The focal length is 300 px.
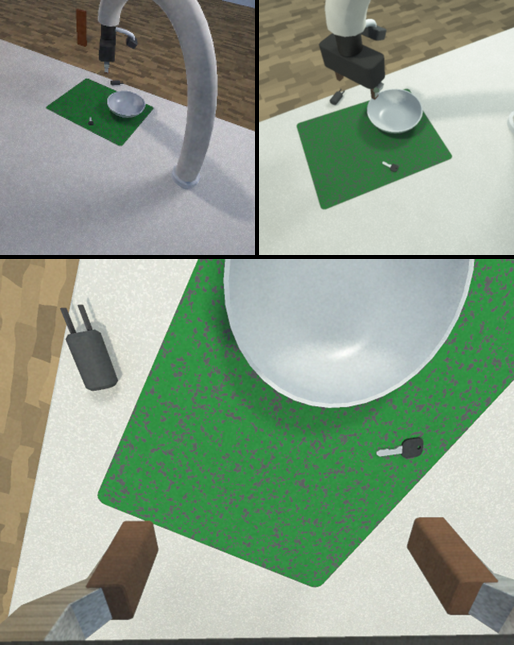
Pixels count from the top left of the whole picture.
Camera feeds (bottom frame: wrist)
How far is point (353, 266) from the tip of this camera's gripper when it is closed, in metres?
0.204

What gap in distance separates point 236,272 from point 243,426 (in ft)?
0.397

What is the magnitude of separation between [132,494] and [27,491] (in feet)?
3.371

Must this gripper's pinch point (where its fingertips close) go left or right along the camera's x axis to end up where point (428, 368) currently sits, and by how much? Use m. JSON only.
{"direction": "right", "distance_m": 0.136}

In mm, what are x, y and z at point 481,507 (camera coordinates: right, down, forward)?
(242, 60, 325)

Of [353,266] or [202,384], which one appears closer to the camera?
[353,266]

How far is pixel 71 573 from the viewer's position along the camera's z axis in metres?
0.343

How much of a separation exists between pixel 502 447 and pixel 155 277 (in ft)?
1.126

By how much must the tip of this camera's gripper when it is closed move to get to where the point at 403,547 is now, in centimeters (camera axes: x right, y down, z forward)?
(15.8, 7.9, 23.5)

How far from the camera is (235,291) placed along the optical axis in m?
0.196

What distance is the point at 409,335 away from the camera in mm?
222

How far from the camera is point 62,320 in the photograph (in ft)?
2.714

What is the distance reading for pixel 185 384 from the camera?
0.253m

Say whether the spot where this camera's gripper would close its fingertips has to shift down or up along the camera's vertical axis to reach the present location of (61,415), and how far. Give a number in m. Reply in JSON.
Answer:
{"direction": "up", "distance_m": 0.062}

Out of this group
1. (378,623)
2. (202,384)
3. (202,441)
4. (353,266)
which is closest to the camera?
(353,266)

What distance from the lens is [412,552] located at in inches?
4.32

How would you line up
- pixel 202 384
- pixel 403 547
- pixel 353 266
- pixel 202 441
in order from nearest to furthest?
pixel 353 266 → pixel 202 384 → pixel 202 441 → pixel 403 547

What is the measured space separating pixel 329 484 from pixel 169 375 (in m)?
0.182

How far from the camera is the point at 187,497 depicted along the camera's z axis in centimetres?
30.3

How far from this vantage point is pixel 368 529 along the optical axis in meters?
0.331

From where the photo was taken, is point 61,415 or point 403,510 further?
point 403,510

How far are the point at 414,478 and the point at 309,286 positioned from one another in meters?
0.208

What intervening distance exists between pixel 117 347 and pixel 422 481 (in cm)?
30.8

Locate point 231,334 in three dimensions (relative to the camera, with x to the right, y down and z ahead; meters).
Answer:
(-0.021, -0.093, 0.237)

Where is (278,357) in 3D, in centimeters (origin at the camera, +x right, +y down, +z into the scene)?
(1.6, -7.2, 22.9)

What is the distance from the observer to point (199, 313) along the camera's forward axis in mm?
230

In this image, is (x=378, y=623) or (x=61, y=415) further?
(x=378, y=623)
